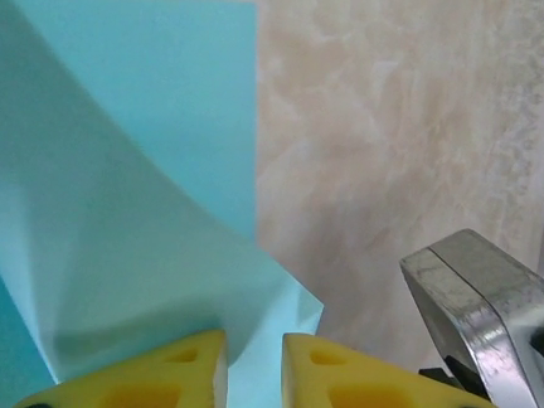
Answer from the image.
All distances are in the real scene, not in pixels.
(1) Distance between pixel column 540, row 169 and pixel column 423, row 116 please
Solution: 13.8 inches or so.
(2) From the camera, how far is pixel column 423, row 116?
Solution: Close to 8.3 inches.
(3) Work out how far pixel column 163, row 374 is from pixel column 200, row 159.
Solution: It comes to 1.9 inches.
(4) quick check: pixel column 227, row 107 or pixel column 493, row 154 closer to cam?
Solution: Pixel column 227, row 107, it seems.
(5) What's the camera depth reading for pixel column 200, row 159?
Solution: Its depth is about 4.2 inches.
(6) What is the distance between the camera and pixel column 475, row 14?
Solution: 9.7 inches, roughly.
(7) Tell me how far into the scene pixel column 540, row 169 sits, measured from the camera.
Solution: I'd estimate 19.6 inches.
